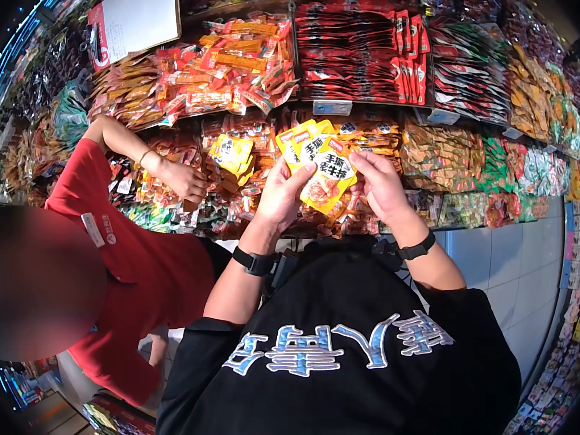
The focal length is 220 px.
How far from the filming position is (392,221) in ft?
1.10

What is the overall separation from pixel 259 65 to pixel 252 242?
35.1 cm

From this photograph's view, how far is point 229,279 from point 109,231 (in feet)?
0.96

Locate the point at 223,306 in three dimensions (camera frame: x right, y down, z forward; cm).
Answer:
(-11.2, 15.1, 34.3)

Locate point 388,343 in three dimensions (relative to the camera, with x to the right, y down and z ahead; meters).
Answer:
(0.110, 0.141, 0.202)

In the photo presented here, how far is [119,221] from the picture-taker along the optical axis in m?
0.41

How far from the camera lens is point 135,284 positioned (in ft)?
1.26

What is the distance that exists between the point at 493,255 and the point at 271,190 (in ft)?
7.44

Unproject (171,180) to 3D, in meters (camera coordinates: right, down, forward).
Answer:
(-0.269, -0.084, 0.453)

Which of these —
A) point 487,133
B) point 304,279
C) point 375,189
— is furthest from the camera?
point 487,133

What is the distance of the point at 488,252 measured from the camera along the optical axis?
1.59m

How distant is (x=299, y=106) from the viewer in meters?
0.56

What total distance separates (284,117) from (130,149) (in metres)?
0.40

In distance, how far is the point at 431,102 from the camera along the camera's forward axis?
38.1 cm

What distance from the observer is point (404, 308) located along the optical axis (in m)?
0.25

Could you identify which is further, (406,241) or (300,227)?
(300,227)

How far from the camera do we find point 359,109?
570 mm

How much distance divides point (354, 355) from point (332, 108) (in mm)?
438

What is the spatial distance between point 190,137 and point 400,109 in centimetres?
63.6

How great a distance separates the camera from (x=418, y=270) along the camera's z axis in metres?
0.34

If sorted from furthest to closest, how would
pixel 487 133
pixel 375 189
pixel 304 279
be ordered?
1. pixel 487 133
2. pixel 304 279
3. pixel 375 189

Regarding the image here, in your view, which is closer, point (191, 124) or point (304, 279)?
point (304, 279)
